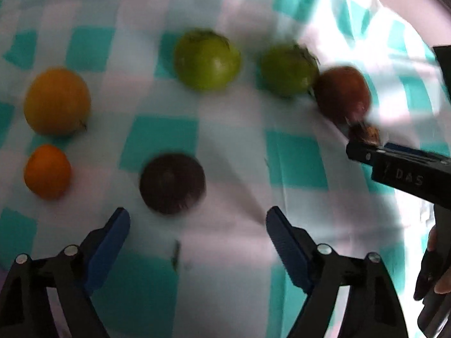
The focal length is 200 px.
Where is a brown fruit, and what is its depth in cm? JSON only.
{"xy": [366, 133], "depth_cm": 14.5}
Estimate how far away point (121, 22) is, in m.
0.161
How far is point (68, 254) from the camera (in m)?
0.064
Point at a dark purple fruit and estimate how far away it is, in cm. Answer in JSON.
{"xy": [173, 183], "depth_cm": 10.6}
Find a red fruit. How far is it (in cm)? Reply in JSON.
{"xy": [344, 93], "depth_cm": 13.7}
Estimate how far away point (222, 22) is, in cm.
17.0
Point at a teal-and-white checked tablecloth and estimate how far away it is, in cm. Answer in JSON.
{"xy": [165, 133], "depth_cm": 15.1}
